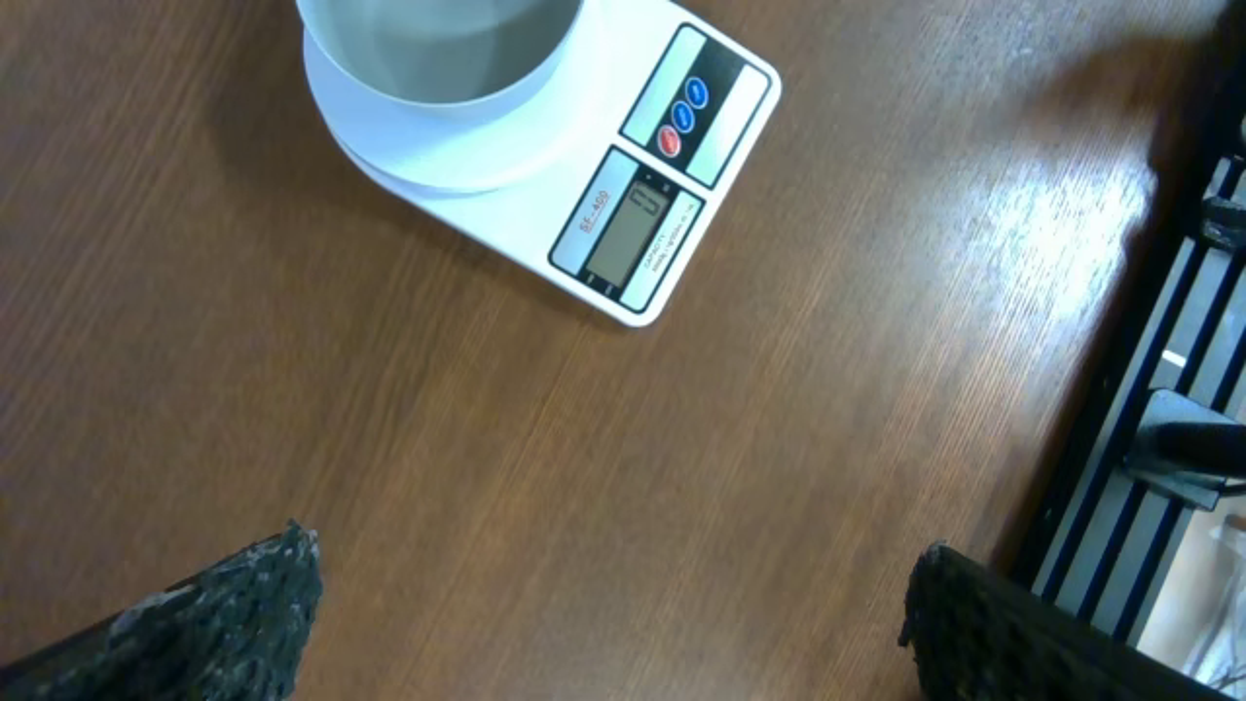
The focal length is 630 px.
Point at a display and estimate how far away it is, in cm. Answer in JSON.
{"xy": [637, 217], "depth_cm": 31.6}
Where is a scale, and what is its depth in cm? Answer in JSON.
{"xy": [581, 182], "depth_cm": 31.2}
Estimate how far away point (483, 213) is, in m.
0.31
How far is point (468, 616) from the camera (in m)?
0.32
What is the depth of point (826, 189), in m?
0.34
